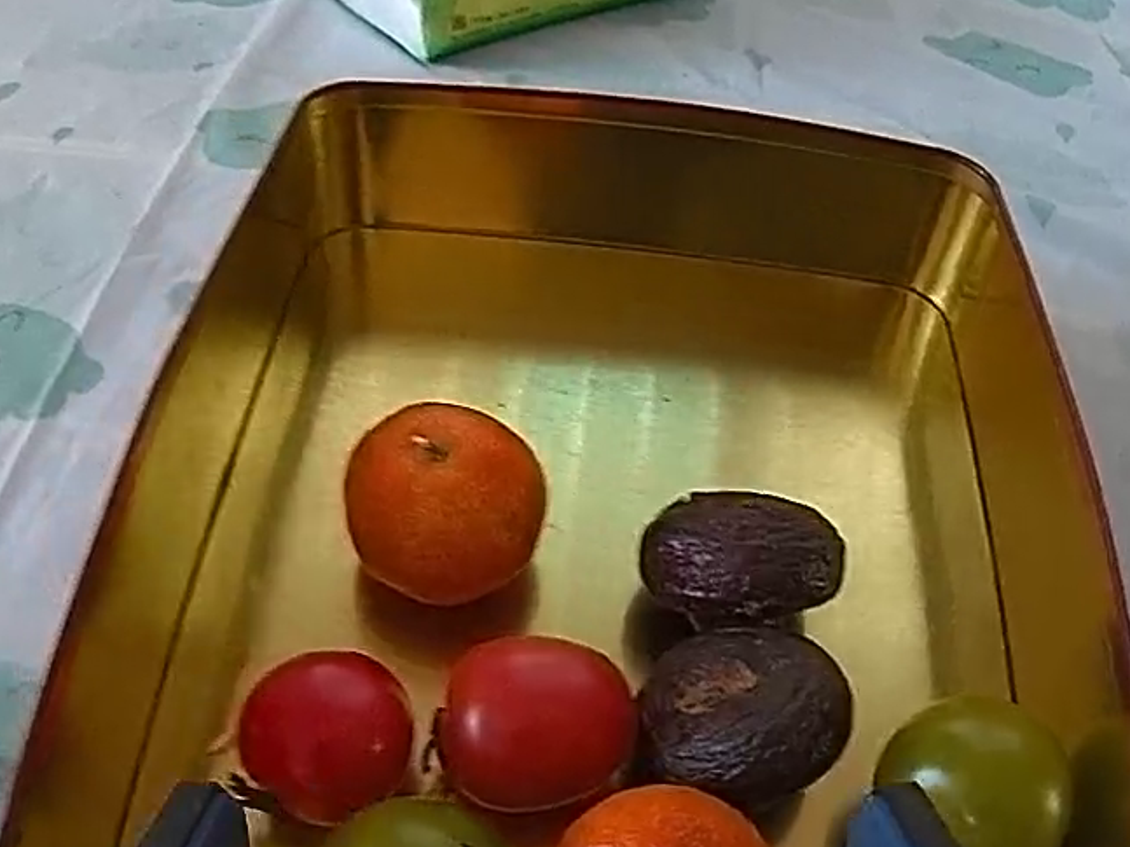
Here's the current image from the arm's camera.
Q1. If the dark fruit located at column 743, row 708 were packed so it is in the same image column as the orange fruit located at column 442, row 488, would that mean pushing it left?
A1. yes

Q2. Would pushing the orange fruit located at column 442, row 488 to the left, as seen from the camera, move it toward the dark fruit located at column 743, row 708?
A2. no

